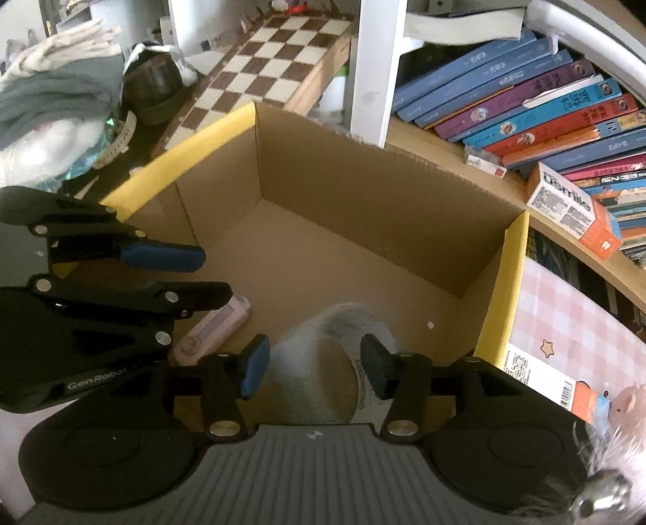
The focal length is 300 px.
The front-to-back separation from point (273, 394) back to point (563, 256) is 16.7 cm.
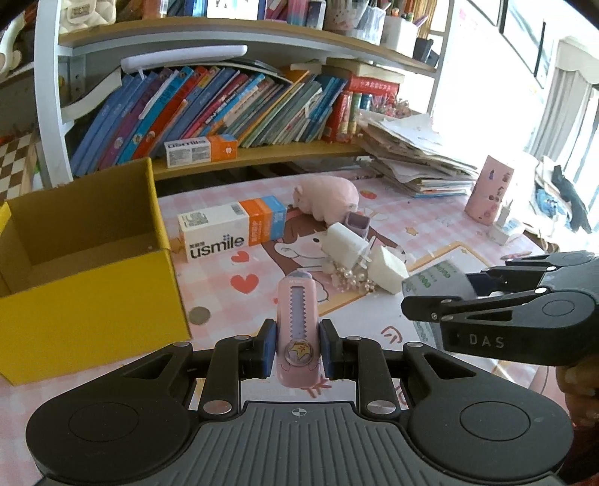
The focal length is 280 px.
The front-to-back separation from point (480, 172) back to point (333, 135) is 14.7 cm.
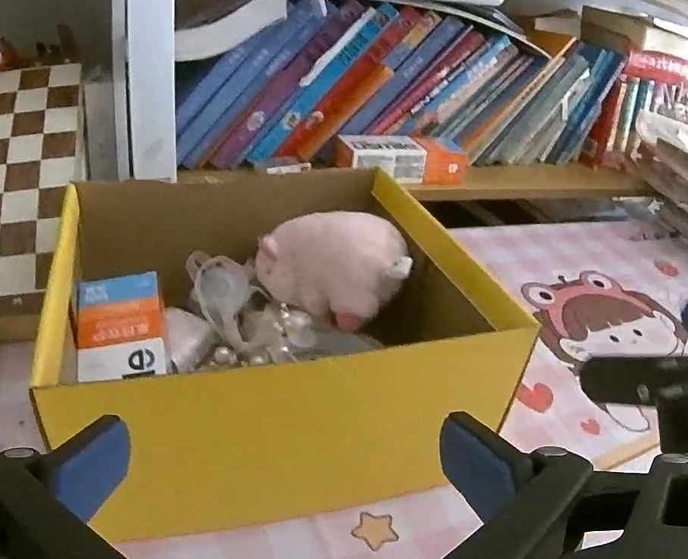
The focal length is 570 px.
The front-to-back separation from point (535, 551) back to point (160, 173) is 42.7 cm.
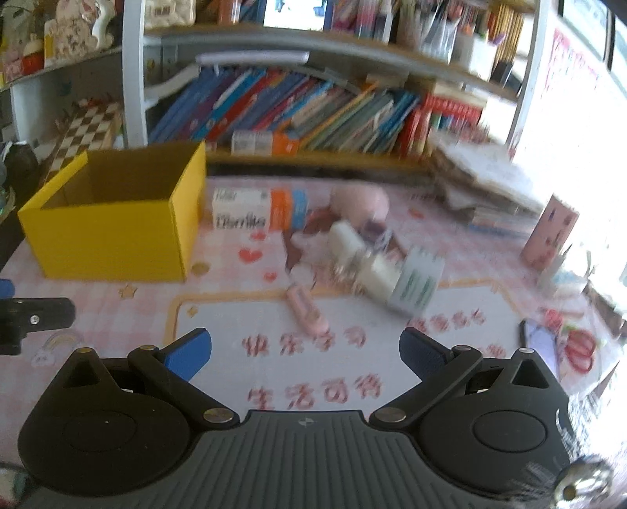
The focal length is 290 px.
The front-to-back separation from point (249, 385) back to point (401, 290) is 5.6 cm.
